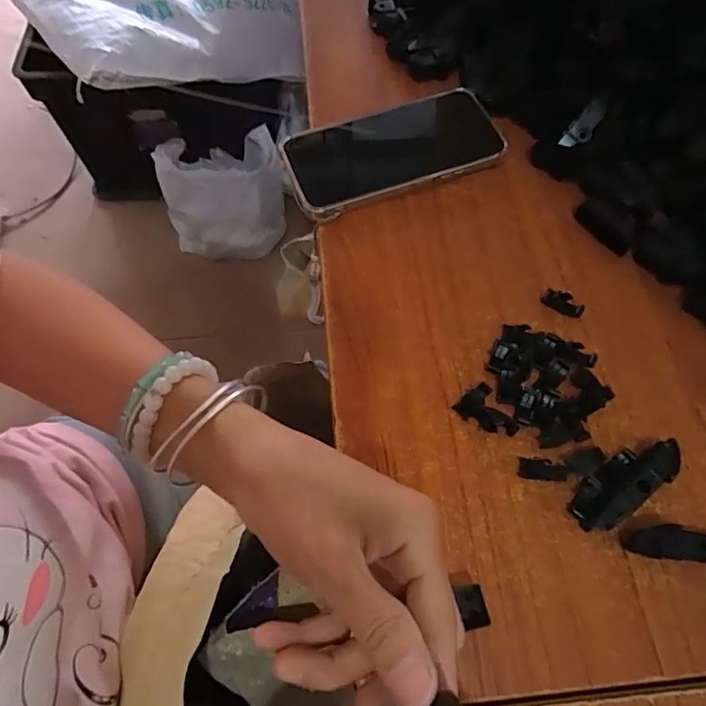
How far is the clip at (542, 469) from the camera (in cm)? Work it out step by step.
Edge pixels: (517, 467), (569, 472)
Physical size ≈ 3.0 cm
Apparent size = √((569 − 517)² + (472 − 467)²) = 52 px
Focal length ≈ 500 px
Depth = focal length × physical size / apparent size = 500 × 3.0 / 52 = 28.8 cm
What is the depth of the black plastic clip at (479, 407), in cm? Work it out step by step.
Edge pixels: (467, 390), (513, 435)
Physical size ≈ 4.0 cm
Apparent size = √((513 − 467)² + (435 − 390)²) = 64 px
Depth = focal length × physical size / apparent size = 500 × 4.0 / 64 = 31.2 cm
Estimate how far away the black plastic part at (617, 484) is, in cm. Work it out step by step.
Edge pixels: (577, 521), (675, 440)
Physical size ≈ 7.3 cm
Apparent size = √((675 − 577)² + (521 − 440)²) = 127 px
Depth = focal length × physical size / apparent size = 500 × 7.3 / 127 = 28.7 cm
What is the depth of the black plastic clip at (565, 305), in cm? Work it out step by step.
Edge pixels: (543, 293), (583, 312)
Physical size ≈ 3.0 cm
Apparent size = √((583 − 543)² + (312 − 293)²) = 44 px
Depth = focal length × physical size / apparent size = 500 × 3.0 / 44 = 34.1 cm
